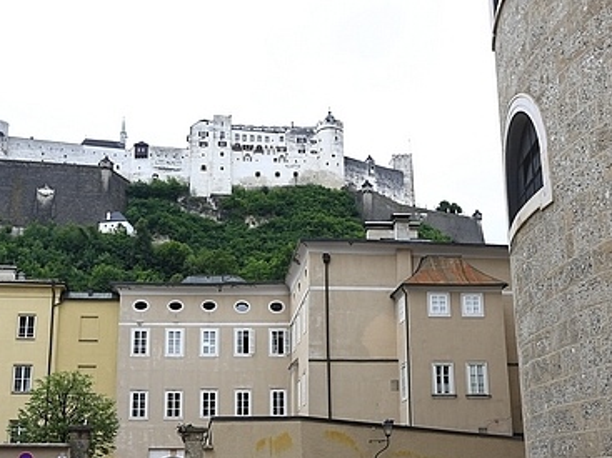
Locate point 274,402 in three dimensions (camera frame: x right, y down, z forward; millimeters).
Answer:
(-1663, 9081, 47015)

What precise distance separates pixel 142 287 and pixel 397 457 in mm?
22418

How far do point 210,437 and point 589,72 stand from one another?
62.2 ft

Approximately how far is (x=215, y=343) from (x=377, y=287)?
11.7m

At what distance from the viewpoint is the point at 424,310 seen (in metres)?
37.0

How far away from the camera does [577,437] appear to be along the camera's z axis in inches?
546

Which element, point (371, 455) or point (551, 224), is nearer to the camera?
point (551, 224)

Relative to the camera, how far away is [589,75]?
46.4ft

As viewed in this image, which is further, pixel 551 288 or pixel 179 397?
pixel 179 397

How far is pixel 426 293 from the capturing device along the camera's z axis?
37.2 m

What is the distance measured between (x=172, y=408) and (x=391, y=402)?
44.4 feet

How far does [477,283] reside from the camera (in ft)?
120

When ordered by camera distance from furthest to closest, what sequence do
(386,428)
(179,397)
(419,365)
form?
1. (179,397)
2. (419,365)
3. (386,428)

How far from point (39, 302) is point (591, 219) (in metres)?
38.7

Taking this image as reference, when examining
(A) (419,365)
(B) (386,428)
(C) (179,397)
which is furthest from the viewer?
(C) (179,397)

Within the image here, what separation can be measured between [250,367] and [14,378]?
12362 millimetres

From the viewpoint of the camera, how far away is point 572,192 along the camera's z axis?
565 inches

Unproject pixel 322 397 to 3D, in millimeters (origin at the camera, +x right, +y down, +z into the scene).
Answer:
(713, 7259, 38752)

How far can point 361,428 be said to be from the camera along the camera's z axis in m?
29.8

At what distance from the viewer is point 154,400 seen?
4689cm

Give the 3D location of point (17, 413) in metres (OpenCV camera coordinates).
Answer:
(-14.94, 9.58, 46.17)

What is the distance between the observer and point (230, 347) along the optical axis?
47860 mm

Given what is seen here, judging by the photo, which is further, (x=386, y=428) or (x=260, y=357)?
(x=260, y=357)
